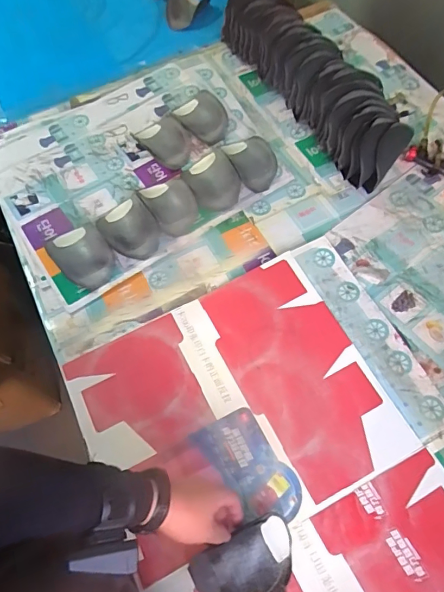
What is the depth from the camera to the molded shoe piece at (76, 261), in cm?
83.8
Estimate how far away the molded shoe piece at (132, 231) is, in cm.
85.9
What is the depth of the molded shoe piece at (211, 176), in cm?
90.1
